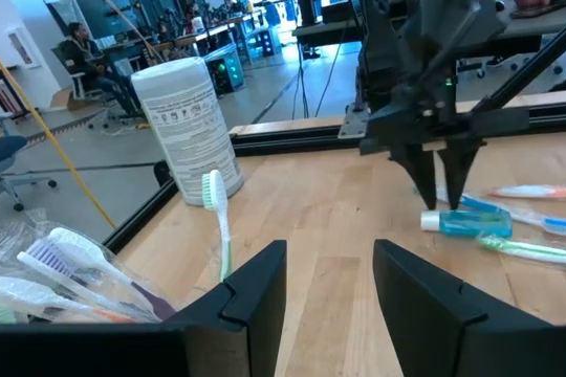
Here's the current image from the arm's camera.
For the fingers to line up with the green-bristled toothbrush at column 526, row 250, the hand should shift 21 centimeters to the right.
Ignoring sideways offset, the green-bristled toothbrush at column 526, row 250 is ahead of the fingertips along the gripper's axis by 19 centimeters.
